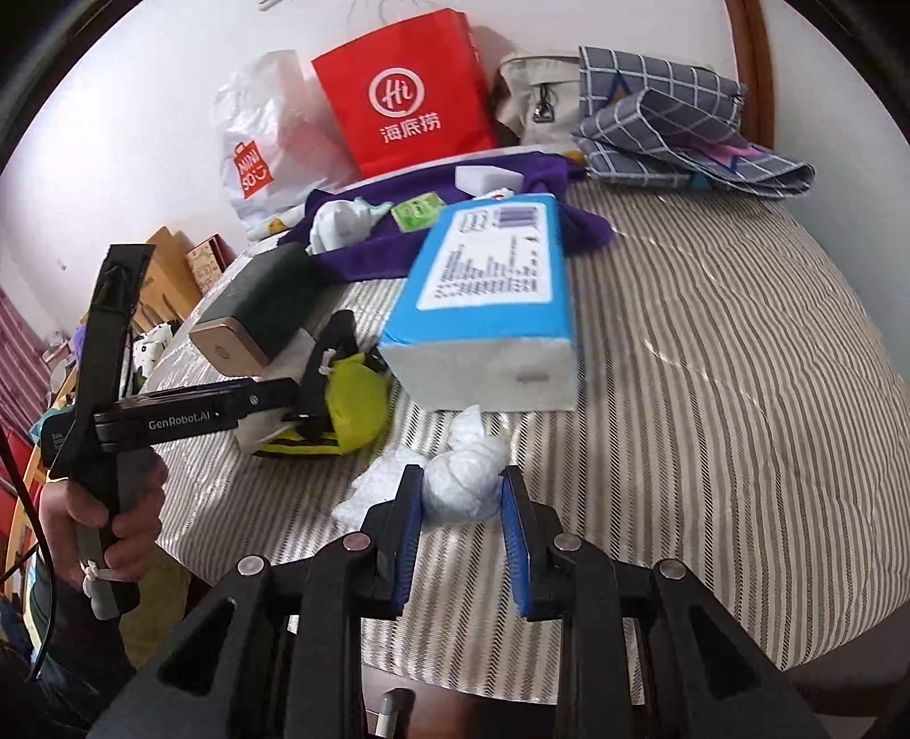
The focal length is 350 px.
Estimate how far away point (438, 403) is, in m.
0.189
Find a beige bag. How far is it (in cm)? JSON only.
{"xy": [538, 108], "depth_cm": 37.1}
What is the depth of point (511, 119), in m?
0.406
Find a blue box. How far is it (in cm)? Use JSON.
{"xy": [478, 327], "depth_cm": 14.8}
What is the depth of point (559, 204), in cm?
24.8
